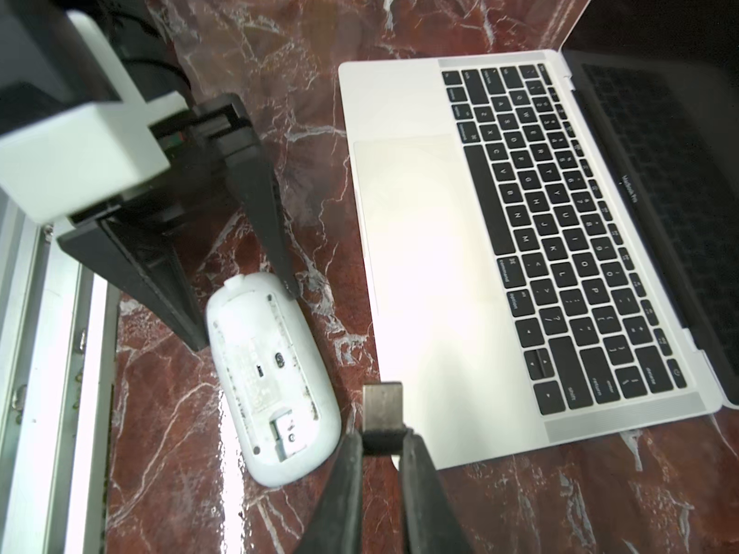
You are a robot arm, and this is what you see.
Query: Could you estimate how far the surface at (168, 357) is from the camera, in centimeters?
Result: 20.1
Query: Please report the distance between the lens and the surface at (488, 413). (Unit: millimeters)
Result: 185
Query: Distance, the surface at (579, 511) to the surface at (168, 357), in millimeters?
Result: 262
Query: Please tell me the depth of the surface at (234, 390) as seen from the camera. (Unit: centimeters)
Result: 17.3
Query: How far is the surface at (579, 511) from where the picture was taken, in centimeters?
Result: 17.7
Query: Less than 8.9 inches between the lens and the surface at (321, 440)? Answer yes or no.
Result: Yes
